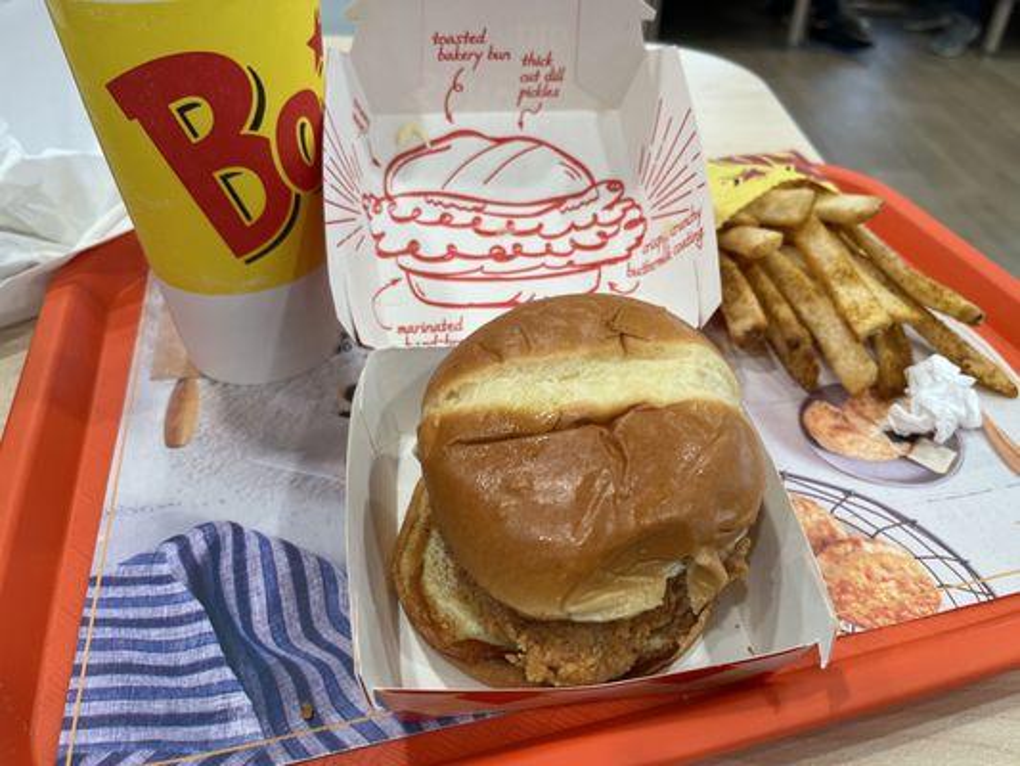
In this photo, of the french fry at (823, 324) and the bottom bun at (523, 636), the more distant one is the french fry.
The range offset of pixel (198, 470) beyond pixel (628, 449) is 84 millimeters.
Out of the top bun at (588, 456) and pixel (69, 539), closest to the camera is the top bun at (588, 456).
